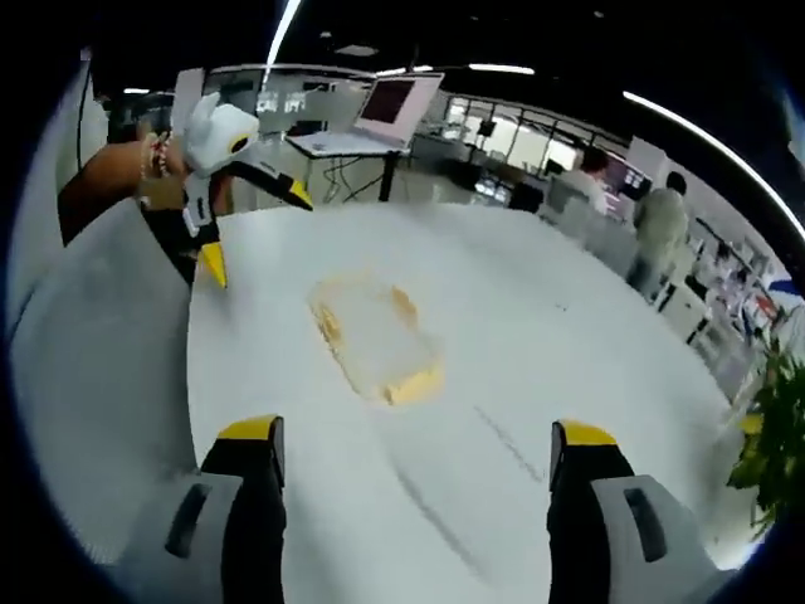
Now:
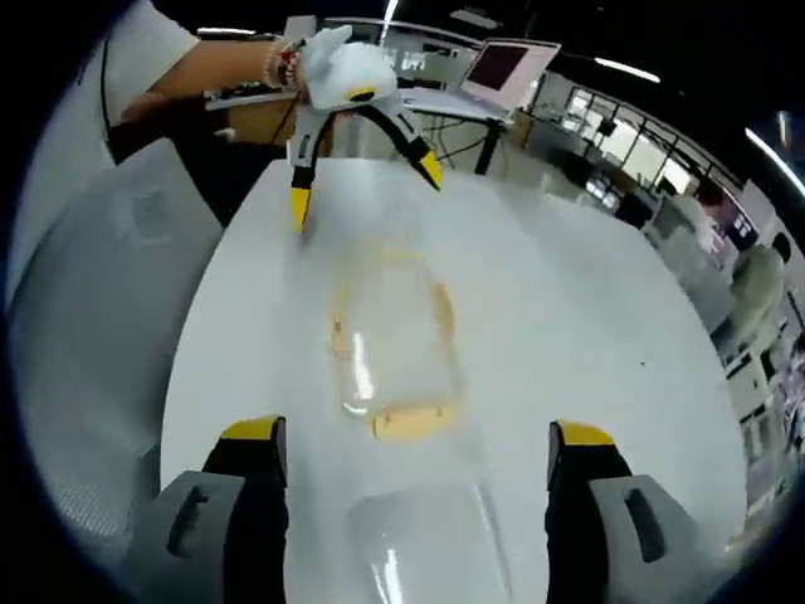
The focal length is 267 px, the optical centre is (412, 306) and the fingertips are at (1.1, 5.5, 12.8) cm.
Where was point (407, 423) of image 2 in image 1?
[410, 386]
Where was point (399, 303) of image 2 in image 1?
[367, 309]
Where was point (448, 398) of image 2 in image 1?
[433, 365]
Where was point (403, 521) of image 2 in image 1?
[434, 471]
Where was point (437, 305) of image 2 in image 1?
[396, 304]
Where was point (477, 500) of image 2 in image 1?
[492, 435]
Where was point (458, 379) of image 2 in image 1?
[433, 350]
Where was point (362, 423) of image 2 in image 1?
[376, 396]
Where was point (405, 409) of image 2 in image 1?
[405, 379]
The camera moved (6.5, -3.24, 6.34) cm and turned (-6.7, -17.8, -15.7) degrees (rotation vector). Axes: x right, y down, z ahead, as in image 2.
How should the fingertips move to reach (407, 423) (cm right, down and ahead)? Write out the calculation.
Same point in image 1: (410, 386)
Lens distortion: small
Without the rotation = (410, 386) rotated by (6.7, 17.8, 15.7) degrees = (475, 363)
Shift in x = 475 - 407 = 68 px
Pixels from centre = 475 - 412 = 63 px
Depth = (focal length * move right - pixels from centre * move ahead) / shift = (267 * 6.5 - 63 * 6.34) / 68 = (1735.5 - 399.42) / 68 = 1336.08 / 68 = 19.6 cm
Right of the camera ~ -0.3 cm
Down from the camera ~ 9.3 cm
Offset = (right, down, depth) - fingertips = (-0.3, 9.3, 19.6) - (1.1, 5.5, 12.8) = (-1.4, 3.8, 6.8) cm
If I closed now, would that point be between the fingertips? no
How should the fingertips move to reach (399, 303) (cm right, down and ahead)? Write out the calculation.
Same point in image 1: (367, 309)
Lens distortion: small
Without the rotation = (367, 309) rotated by (6.7, 17.8, 15.7) degrees = (455, 277)
Shift in x = 455 - 399 = 56 px
Pixels from centre = 455 - 412 = 43 px
Depth = (focal length * move right - pixels from centre * move ahead) / shift = (267 * 6.5 - 43 * 6.34) / 56 = (1735.5 - 272.62) / 56 = 1462.88 / 56 = 26.1 cm
Right of the camera = (x - centre x) * depth / focal length = (399 - 412) * 26.1 / 267 = -1.3 cm
Down from the camera = (y - centre y) * depth / focal length = (303 - 306) * 26.1 / 267 = -0.3 cm
Offset = (right, down, depth) - fingertips = (-1.3, -0.3, 26.1) - (1.1, 5.5, 12.8) = (-2.4, -5.8, 13.3) cm
If I closed now, would that point be between the fingertips? no
